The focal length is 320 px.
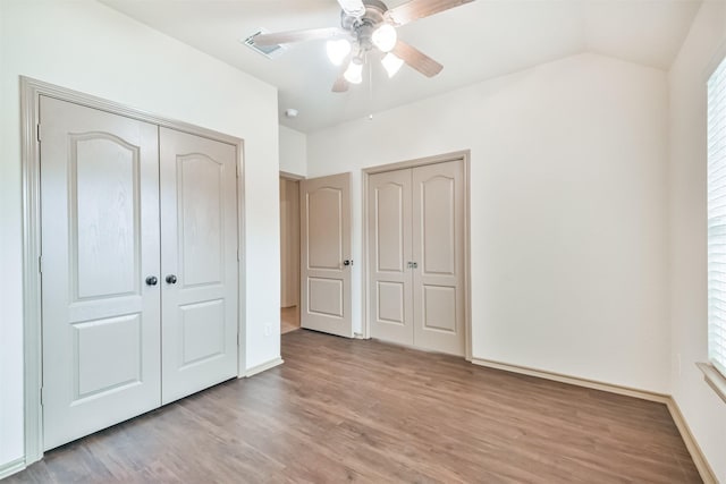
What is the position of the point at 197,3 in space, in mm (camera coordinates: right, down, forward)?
(-1084, -1564, 2082)

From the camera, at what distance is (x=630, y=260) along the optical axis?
97.7 inches

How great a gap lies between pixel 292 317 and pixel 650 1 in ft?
16.9

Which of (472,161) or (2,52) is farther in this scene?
(472,161)

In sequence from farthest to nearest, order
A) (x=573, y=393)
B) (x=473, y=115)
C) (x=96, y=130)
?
1. (x=473, y=115)
2. (x=573, y=393)
3. (x=96, y=130)

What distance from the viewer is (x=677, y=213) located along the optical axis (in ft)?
7.05

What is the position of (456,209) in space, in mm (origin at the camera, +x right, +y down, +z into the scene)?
(990, -348, 3354)

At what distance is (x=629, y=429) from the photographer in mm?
2049

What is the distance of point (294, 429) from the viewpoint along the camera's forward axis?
2084mm

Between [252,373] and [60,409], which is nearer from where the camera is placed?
[60,409]

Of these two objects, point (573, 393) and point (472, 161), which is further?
point (472, 161)

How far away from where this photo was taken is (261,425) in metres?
2.13

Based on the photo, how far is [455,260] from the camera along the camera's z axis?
3.36 m

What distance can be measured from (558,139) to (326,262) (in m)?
2.91

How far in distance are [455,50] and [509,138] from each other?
0.95 metres

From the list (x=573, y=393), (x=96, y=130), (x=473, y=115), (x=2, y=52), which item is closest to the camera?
(x=2, y=52)

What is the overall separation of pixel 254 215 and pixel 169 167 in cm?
82

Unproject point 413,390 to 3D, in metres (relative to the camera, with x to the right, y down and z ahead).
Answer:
(0.42, 1.23, 2.62)

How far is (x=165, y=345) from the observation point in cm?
240

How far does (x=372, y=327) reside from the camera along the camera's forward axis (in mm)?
3973

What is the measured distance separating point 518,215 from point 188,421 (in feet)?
10.3

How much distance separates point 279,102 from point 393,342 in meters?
3.08

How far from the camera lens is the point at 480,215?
315 cm
